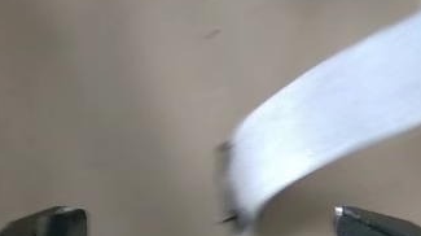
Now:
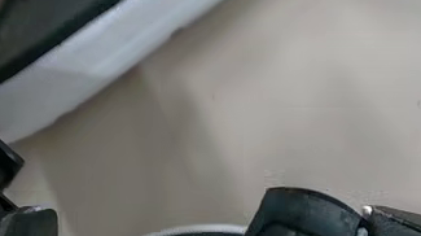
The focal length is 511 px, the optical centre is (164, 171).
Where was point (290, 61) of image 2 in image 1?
out of view
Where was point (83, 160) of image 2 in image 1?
out of view
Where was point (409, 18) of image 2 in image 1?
out of view
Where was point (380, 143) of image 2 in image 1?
out of view
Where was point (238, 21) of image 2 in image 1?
out of view
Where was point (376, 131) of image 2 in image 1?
out of view
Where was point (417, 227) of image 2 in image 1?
on the gripper
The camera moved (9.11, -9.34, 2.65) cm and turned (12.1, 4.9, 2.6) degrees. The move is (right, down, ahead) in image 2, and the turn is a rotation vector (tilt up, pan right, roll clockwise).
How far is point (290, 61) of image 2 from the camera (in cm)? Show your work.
Match in image 1: out of view, so can't triangulate
Depth by eye ≈ 14.3 cm
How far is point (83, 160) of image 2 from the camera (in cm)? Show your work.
Match in image 1: out of view, so can't triangulate
Depth by eye ≈ 15.9 cm
